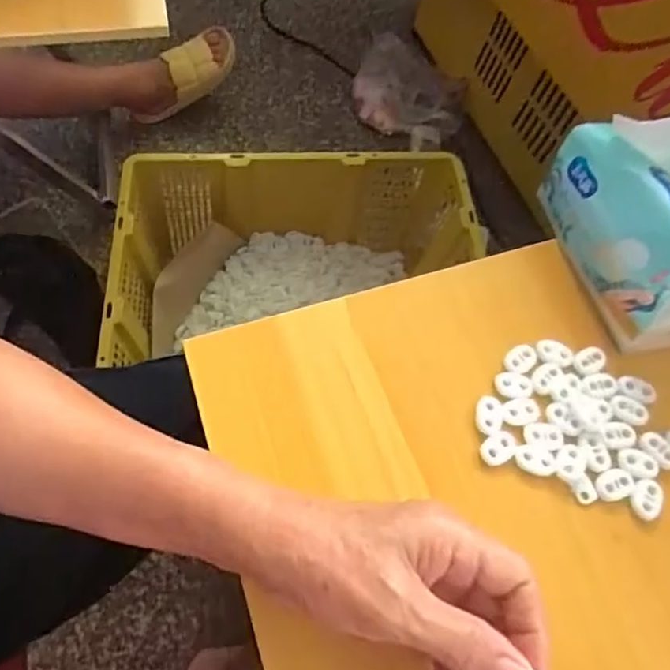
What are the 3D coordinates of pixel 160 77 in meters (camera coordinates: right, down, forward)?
(-0.316, -0.464, 0.967)

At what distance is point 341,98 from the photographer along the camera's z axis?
3.722ft

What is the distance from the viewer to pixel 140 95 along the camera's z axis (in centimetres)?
98.6

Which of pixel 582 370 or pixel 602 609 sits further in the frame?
pixel 582 370

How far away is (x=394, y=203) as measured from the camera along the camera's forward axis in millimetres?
901

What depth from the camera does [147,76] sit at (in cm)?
95.3

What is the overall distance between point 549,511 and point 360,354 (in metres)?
0.138

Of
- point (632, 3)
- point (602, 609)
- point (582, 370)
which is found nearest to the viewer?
point (602, 609)

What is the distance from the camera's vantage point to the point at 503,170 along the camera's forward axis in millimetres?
1014

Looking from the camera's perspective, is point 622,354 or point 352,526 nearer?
point 352,526

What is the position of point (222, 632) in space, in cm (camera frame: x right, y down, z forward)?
(-14.7, 36.7, 78.9)

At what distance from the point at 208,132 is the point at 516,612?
1013mm

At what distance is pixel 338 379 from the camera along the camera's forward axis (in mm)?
399

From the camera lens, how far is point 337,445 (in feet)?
1.320

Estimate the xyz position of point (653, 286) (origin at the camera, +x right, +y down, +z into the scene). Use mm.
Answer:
(192, -33, 377)

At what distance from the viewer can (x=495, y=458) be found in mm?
368

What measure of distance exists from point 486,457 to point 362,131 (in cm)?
88.5

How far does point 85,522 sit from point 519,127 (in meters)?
0.977

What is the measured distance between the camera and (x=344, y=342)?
394 millimetres

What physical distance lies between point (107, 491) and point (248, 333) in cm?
13.2

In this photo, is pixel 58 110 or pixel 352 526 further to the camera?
pixel 58 110

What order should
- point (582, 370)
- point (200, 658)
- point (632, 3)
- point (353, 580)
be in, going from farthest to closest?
point (200, 658) > point (632, 3) > point (582, 370) > point (353, 580)

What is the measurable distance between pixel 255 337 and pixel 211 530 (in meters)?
0.131
